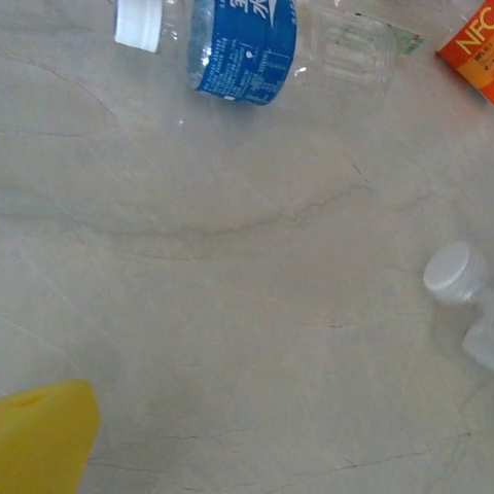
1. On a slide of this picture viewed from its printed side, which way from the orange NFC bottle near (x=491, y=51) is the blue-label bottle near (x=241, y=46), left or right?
Left
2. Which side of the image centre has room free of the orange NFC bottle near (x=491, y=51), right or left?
Left
